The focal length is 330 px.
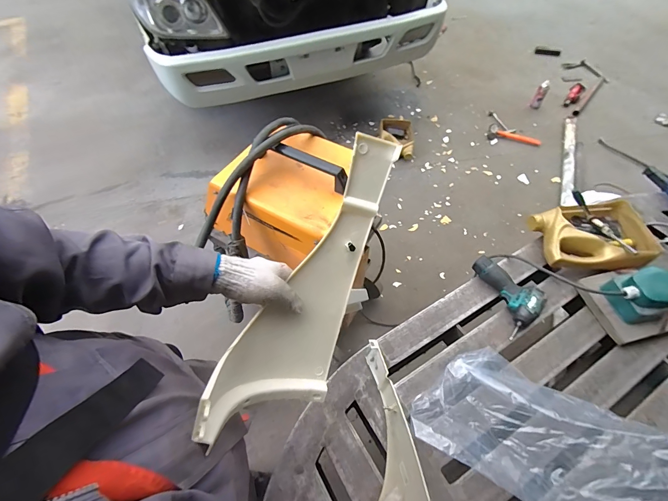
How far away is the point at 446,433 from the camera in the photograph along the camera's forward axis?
2.413 ft

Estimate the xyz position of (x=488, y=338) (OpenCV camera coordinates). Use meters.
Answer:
(0.407, 0.232, 0.863)

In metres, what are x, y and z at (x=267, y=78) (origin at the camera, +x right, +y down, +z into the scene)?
(-0.342, -0.881, 1.682)

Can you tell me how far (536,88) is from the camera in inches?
89.01

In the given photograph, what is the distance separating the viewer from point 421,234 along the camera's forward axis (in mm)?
1728

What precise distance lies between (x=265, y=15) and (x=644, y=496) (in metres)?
2.017

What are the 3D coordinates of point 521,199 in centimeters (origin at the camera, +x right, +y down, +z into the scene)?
(105.9, -28.8, 184.5)

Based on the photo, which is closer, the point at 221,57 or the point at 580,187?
the point at 221,57

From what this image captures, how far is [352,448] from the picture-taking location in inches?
29.19

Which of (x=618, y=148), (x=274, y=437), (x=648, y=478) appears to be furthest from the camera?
(x=618, y=148)

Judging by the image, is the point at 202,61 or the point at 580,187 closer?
the point at 202,61

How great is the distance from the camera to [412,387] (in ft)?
2.670

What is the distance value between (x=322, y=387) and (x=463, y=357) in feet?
1.449

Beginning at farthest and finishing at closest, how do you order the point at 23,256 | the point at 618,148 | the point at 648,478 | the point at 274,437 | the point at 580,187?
the point at 618,148, the point at 580,187, the point at 274,437, the point at 648,478, the point at 23,256

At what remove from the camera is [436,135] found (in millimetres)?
2186

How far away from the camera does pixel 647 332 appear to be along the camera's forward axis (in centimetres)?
82.9

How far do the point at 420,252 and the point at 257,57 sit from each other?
1.249 meters

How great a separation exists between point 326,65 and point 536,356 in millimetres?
1654

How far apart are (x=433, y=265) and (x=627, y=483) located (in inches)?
42.59

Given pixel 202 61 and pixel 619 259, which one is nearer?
pixel 619 259

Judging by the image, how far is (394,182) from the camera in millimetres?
1923

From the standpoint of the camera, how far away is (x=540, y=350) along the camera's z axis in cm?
85.0

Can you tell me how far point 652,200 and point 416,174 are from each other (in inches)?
42.37
